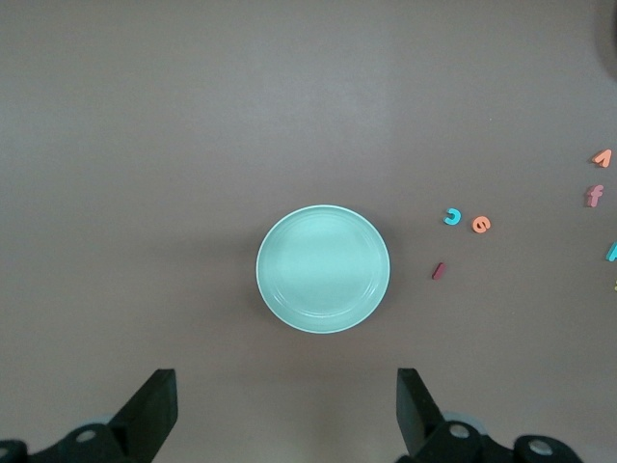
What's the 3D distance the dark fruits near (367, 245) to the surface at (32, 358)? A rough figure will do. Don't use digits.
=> Can't see any dark fruits
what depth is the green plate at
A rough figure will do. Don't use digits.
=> Fifty-seven centimetres
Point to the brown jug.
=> Not found
